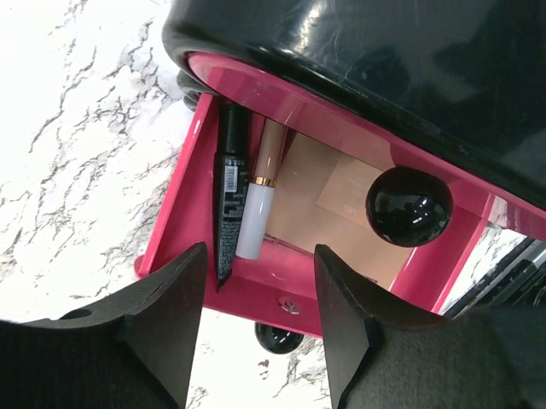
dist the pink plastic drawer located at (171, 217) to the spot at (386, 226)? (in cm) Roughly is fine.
About 10 cm.
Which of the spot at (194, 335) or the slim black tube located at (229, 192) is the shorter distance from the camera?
The spot at (194, 335) is in front.
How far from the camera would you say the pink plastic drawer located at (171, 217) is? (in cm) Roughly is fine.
Somewhere near 16 cm.
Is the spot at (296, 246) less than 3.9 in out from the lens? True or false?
false
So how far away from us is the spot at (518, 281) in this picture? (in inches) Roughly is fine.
13 in.
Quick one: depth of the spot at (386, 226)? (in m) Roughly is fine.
It's 0.12 m away.
